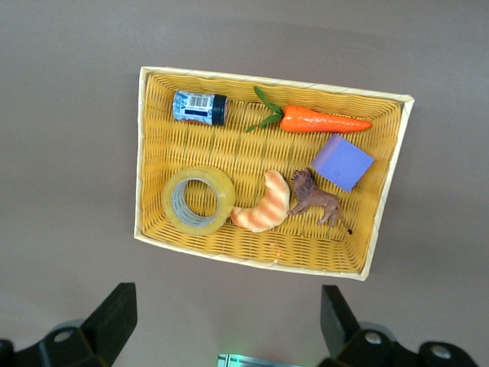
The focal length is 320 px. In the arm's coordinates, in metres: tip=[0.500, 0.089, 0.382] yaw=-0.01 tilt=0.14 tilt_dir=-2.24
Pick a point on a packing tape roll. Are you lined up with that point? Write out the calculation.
Packing tape roll: at (182, 217)
Where the gripper would land: (263, 162)
Error right in the image ~ -0.132 m
Error up in the image ~ -0.084 m
Image right, in the arm's axes = (cos(yaw), sin(yaw)) = (cos(-0.01), sin(-0.01)) = (1.000, -0.010)
Image up, in the arm's axes = (-sin(yaw), cos(yaw)) = (0.010, 1.000)
Move = error right * image right + error up * image up = -0.132 * (1.000, -0.010) + (-0.084) * (0.010, 1.000) = (-0.133, -0.083) m
Target = tip + move = (0.500, 0.089) + (-0.133, -0.083) = (0.367, 0.006) m
Distance to move = sqrt((-0.133)**2 + (-0.083)**2) = 0.157 m
Lined up (within 0.02 m)? 0.157 >= 0.02, so no
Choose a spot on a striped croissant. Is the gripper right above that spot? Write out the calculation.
Striped croissant: at (259, 219)
Where the gripper would land: (263, 162)
Error right in the image ~ -0.006 m
Error up in the image ~ -0.088 m
Image right, in the arm's axes = (cos(yaw), sin(yaw)) = (cos(-0.01), sin(-0.01)) = (1.000, -0.010)
Image up, in the arm's axes = (-sin(yaw), cos(yaw)) = (0.010, 1.000)
Move = error right * image right + error up * image up = -0.006 * (1.000, -0.010) + (-0.088) * (0.010, 1.000) = (-0.007, -0.088) m
Target = tip + move = (0.500, 0.089) + (-0.007, -0.088) = (0.493, 0.001) m
Distance to move = sqrt((-0.007)**2 + (-0.088)**2) = 0.088 m
Lined up (within 0.02 m)? 0.088 >= 0.02, so no
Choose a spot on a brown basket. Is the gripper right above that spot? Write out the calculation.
Brown basket: at (300, 246)
Where the gripper would land: (263, 162)
Error right in the image ~ 0.063 m
Error up in the image ~ -0.139 m
Image right, in the arm's axes = (cos(yaw), sin(yaw)) = (cos(-0.01), sin(-0.01)) = (1.000, -0.010)
Image up, in the arm's axes = (-sin(yaw), cos(yaw)) = (0.010, 1.000)
Move = error right * image right + error up * image up = 0.063 * (1.000, -0.010) + (-0.139) * (0.010, 1.000) = (0.062, -0.140) m
Target = tip + move = (0.500, 0.089) + (0.062, -0.140) = (0.562, -0.051) m
Distance to move = sqrt(0.062**2 + (-0.140)**2) = 0.153 m
Lined up (within 0.02 m)? 0.153 >= 0.02, so no
